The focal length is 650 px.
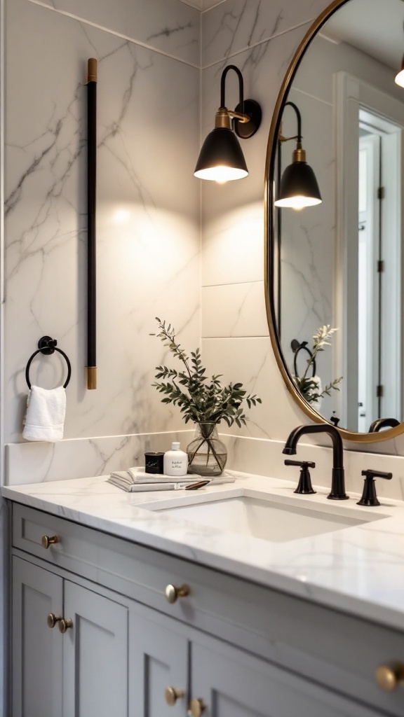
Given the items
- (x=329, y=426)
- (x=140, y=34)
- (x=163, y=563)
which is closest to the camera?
(x=163, y=563)

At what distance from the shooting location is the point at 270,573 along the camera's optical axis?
1068 mm

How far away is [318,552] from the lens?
1170mm

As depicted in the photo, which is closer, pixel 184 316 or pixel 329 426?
pixel 329 426

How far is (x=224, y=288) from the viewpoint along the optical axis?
2211 millimetres

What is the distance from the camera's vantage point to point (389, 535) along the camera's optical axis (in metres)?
1.30

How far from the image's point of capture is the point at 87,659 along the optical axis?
1517 millimetres

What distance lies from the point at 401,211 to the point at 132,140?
37.0 inches

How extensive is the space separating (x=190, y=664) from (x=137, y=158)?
5.03 feet

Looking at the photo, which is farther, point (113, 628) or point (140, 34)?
point (140, 34)

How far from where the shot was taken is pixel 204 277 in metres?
2.29

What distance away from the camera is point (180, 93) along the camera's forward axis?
225cm

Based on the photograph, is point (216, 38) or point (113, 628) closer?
point (113, 628)

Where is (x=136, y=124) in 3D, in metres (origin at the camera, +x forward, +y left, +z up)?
(2.12, 0.21, 0.76)

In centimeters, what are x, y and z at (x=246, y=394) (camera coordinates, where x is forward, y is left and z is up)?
(212, -14, -12)

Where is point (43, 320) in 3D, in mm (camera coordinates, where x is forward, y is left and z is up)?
(1887, 460, 111)

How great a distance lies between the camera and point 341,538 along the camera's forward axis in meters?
1.26

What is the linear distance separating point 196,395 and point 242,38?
1186 millimetres

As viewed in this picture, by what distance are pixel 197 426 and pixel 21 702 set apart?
0.90 m

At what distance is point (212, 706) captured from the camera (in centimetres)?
120

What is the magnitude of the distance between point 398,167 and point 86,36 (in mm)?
1052

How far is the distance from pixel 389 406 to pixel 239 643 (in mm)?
750

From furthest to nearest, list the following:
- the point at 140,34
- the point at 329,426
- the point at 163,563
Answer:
the point at 140,34 > the point at 329,426 > the point at 163,563
